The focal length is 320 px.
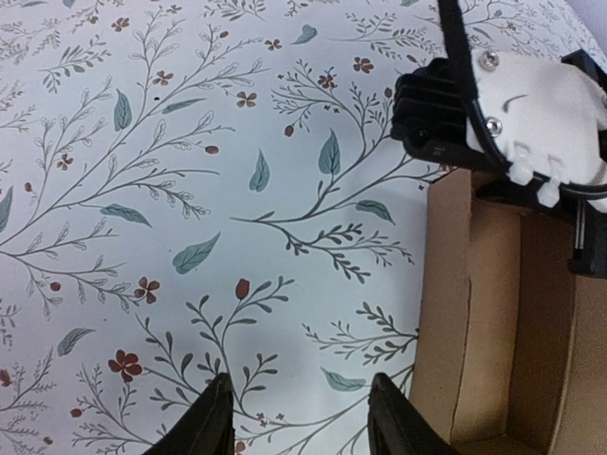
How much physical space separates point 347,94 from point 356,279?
0.126 metres

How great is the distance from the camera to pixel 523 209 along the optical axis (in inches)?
7.64

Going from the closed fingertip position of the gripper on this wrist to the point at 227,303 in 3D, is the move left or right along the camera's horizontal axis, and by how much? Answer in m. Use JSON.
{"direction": "left", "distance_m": 0.040}

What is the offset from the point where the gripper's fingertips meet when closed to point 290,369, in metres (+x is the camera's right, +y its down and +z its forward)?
(-0.006, 0.028, 0.074)

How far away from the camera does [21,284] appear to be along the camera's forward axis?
0.488 ft

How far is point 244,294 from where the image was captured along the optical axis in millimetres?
172

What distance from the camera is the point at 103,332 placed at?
15.4 cm

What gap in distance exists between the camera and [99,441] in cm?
13.6

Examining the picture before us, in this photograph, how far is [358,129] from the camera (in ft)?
0.677

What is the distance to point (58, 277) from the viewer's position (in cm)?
15.5

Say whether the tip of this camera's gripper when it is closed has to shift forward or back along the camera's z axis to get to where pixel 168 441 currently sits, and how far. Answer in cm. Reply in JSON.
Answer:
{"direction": "back", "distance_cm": 3.7}

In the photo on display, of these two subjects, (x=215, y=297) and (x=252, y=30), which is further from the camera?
(x=252, y=30)

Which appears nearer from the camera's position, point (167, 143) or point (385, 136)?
point (167, 143)

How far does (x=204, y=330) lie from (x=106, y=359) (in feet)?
0.206

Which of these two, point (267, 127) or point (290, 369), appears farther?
point (267, 127)

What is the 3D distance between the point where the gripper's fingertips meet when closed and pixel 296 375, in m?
0.080

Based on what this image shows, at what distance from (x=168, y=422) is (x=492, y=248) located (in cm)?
23.4

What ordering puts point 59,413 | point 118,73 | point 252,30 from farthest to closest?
point 252,30 → point 118,73 → point 59,413

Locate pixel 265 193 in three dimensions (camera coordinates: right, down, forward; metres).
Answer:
(-0.021, -0.017, 0.187)

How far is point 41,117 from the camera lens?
0.174 meters

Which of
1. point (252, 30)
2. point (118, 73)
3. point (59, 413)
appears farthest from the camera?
point (252, 30)

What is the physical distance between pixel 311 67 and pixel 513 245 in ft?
0.638

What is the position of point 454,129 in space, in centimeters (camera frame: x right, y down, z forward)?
(4.9, -3.0, 9.3)

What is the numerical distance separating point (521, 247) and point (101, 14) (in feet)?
1.261

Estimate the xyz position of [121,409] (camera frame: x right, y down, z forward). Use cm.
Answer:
(-10.3, 10.7, 14.5)

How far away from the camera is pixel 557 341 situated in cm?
14.8

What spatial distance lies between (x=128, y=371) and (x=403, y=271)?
172mm
